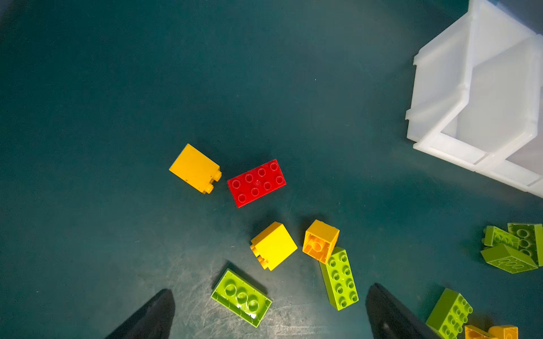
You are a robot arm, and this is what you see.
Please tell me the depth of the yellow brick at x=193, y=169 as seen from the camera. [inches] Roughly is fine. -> About 8 in.
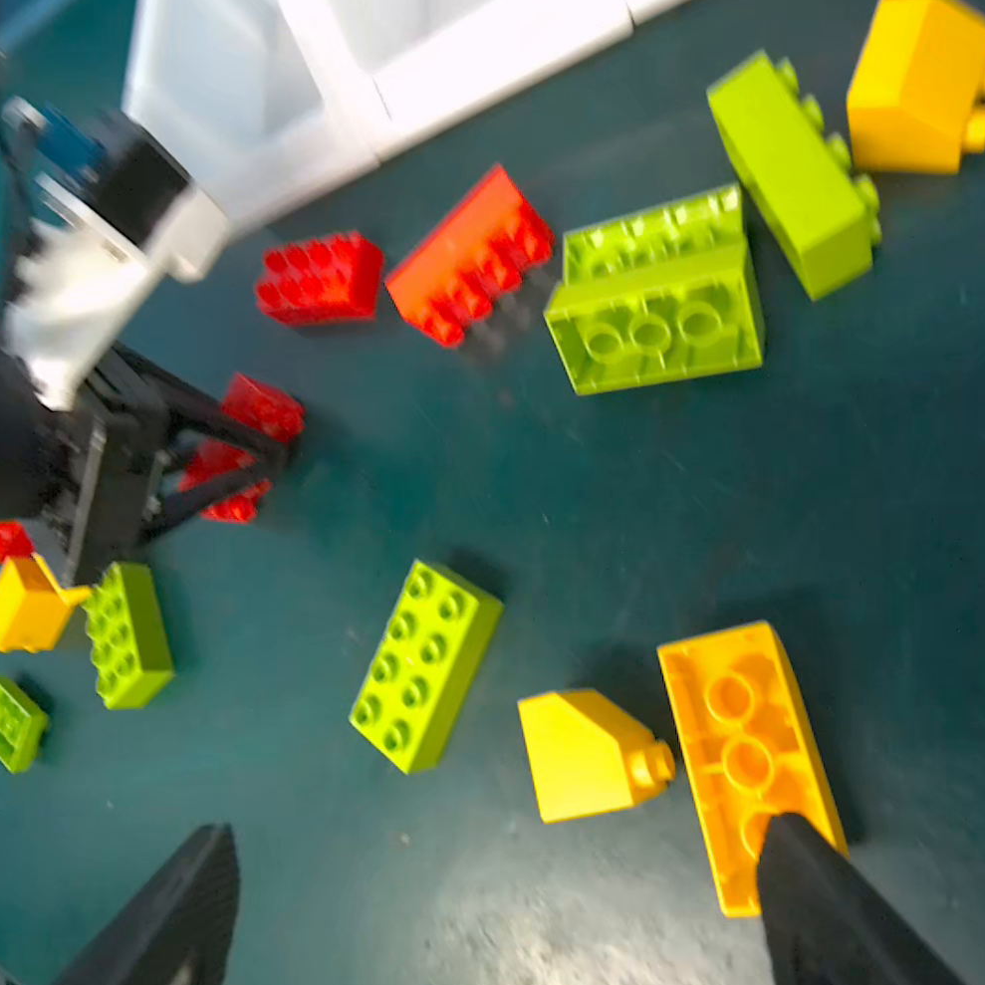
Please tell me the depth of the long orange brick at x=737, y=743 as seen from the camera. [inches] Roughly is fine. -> About 7 in.
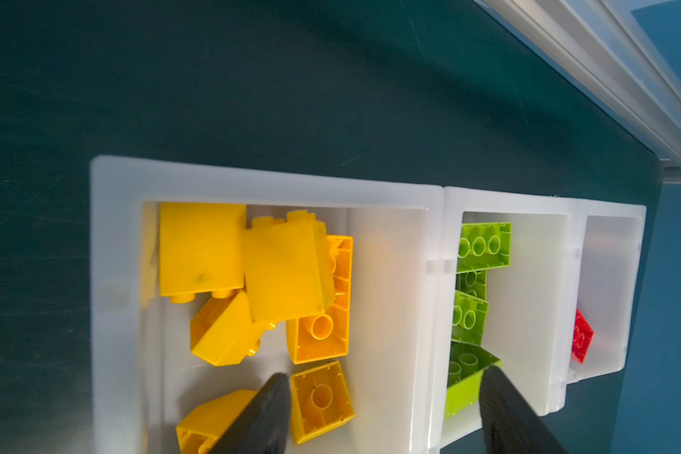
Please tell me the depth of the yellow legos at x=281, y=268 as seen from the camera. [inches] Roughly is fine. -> About 5 in.
